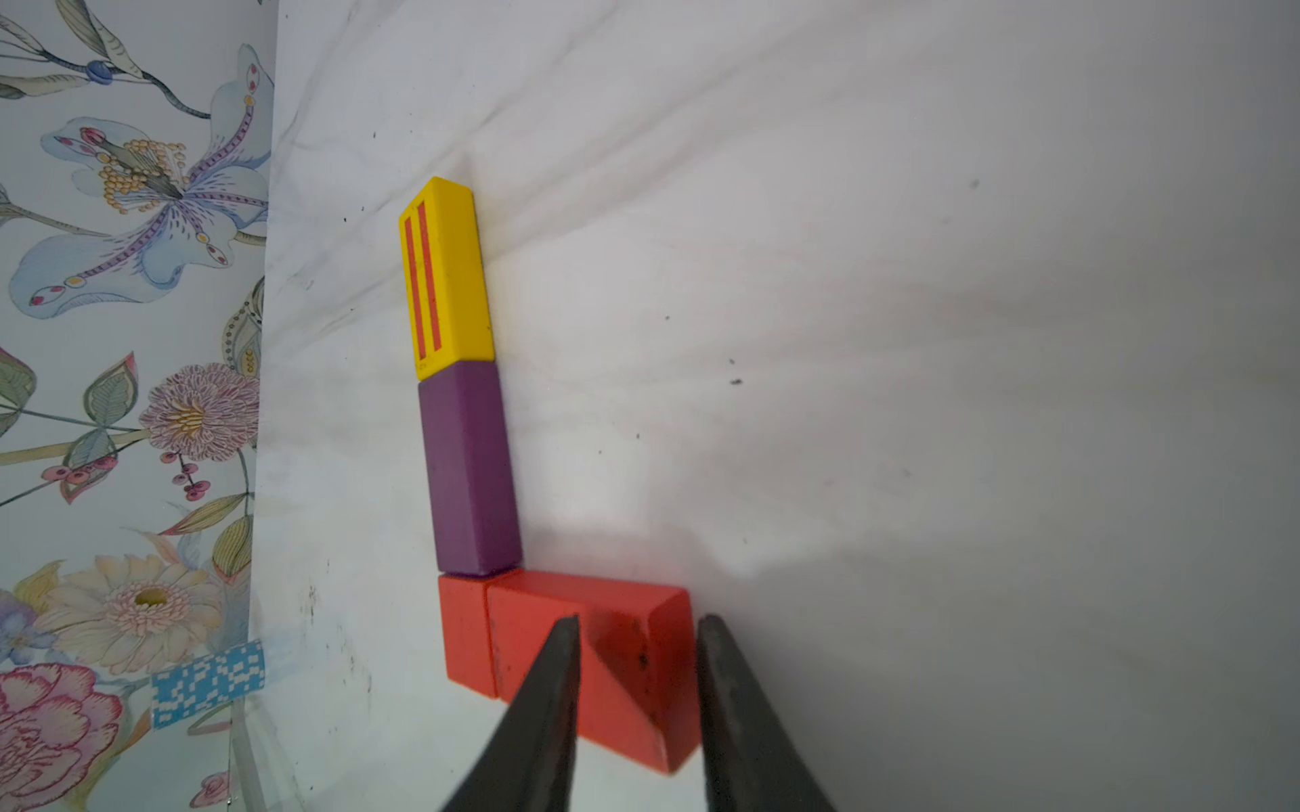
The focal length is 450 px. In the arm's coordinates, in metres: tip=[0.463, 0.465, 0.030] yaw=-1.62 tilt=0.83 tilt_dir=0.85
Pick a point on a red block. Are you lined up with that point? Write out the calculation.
Red block: pixel (627, 653)
Going straight down, the gripper lands at: (637, 648)
Gap right in the image ≈ 0.001 m
Gap up in the image ≈ 0.001 m
Image right, in the arm's axes = (cos(yaw), sin(yaw)) = (cos(-1.62), sin(-1.62)) = (-0.049, -0.999)
Image up, in the arm's axes = (-sin(yaw), cos(yaw)) = (0.999, -0.049)
Move = gap right × image right + gap up × image up = 0.001 × (-0.049, -0.999) + 0.001 × (0.999, -0.049) = (0.001, -0.001) m
Goal = tip + move = (0.463, 0.465) + (0.001, -0.001) = (0.464, 0.464) m
Length of the move = √(0.001² + (-0.001)²) = 0.001 m
Lined up (within 0.02 m)? 0.001 < 0.02, so yes
